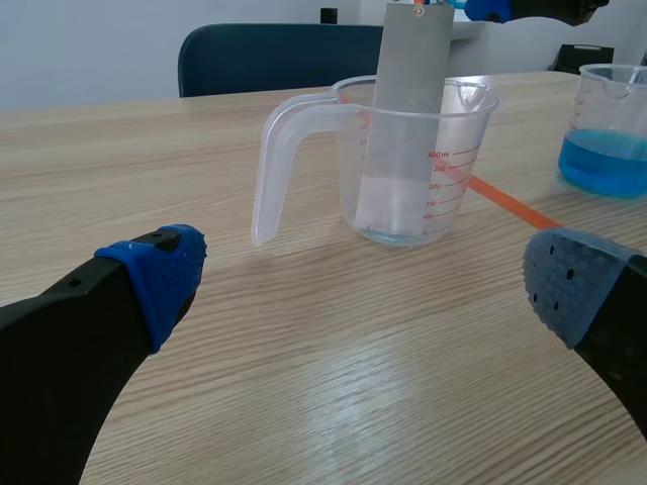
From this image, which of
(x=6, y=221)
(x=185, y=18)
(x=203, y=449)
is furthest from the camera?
(x=185, y=18)

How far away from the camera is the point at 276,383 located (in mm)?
167

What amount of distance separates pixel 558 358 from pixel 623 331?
0.390 ft

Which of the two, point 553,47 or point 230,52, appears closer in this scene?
point 230,52

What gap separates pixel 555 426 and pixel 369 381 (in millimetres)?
74

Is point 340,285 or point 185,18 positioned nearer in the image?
point 340,285

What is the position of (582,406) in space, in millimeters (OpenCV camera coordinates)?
(105, 65, 161)

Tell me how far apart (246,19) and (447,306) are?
63.86 inches

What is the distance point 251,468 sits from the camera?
0.450ft

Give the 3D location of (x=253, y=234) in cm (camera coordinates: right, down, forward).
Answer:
(-4.5, -0.9, 24.1)

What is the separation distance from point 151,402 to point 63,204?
200 millimetres

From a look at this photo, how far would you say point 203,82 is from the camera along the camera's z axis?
608 millimetres

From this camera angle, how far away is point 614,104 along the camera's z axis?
28.0 cm

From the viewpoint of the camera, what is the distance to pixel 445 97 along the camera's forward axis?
0.823 feet

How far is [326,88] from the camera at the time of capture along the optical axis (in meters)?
0.604

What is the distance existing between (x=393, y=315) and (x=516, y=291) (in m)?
0.075

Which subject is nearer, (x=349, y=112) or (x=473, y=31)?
(x=349, y=112)

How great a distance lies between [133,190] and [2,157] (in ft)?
0.501

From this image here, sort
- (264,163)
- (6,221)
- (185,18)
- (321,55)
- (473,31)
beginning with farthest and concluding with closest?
1. (473,31)
2. (185,18)
3. (321,55)
4. (6,221)
5. (264,163)

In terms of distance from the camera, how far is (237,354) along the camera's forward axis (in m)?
0.179

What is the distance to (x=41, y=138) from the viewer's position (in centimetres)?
39.4

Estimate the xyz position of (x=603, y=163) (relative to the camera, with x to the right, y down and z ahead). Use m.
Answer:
(0.214, -0.067, 0.305)

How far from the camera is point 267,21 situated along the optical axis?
1.583 m
